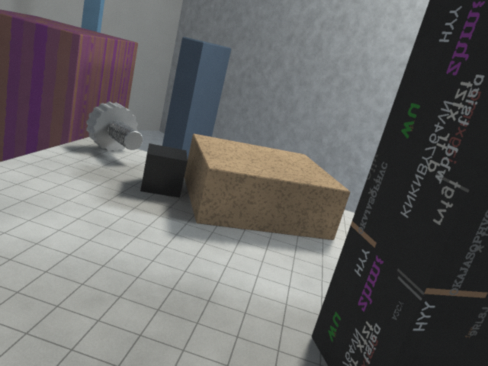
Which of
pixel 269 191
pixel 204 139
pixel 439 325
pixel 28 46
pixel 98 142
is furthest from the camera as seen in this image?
pixel 28 46

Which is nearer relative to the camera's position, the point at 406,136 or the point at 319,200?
the point at 406,136

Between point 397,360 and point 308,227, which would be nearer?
point 397,360

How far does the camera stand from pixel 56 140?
69.24 inches

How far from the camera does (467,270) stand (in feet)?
0.483

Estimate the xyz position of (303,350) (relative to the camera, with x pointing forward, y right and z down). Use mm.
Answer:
(204, 29, 83)

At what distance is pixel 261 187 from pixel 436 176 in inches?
6.86

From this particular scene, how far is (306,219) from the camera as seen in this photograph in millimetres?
332

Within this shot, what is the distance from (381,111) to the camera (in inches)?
101.40

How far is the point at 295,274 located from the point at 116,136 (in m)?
0.231

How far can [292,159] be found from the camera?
388 mm

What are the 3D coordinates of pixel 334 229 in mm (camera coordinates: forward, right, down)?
(342, 75, 39)

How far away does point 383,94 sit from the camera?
8.408ft

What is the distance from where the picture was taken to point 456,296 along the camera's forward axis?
151mm

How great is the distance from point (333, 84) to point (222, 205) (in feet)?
8.721

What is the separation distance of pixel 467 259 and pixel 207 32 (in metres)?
3.781

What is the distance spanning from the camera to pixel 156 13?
3.735m

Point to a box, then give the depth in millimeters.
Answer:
(262, 189), 314 millimeters
